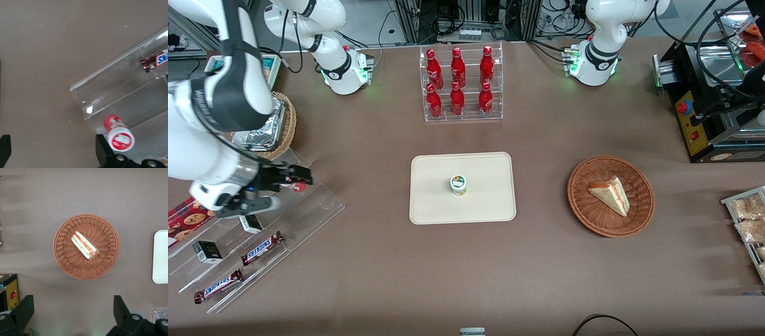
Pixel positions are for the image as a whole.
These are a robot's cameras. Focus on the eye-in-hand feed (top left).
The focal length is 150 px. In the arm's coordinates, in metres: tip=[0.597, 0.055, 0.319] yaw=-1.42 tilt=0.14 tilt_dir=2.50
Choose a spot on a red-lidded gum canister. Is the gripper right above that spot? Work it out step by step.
Red-lidded gum canister: at (119, 133)
Spot straight below the gripper: (70, 79)
Error right in the image ≈ 0.116 m
Error up in the image ≈ -0.089 m
Image right, in the arm's axes = (cos(yaw), sin(yaw)) = (cos(-1.42), sin(-1.42)) = (0.150, -0.989)
Image up, in the arm's axes = (-sin(yaw), cos(yaw)) = (0.989, 0.150)
Move = error right × image right + error up × image up = 0.116 × (0.150, -0.989) + (-0.089) × (0.989, 0.150) = (-0.071, -0.128) m
Goal = tip + move = (0.597, 0.055) + (-0.071, -0.128) = (0.526, -0.073) m
Length of the move = √((-0.071)² + (-0.128)²) = 0.146 m
Lined up (within 0.02 m)? 0.146 ≥ 0.02, so no
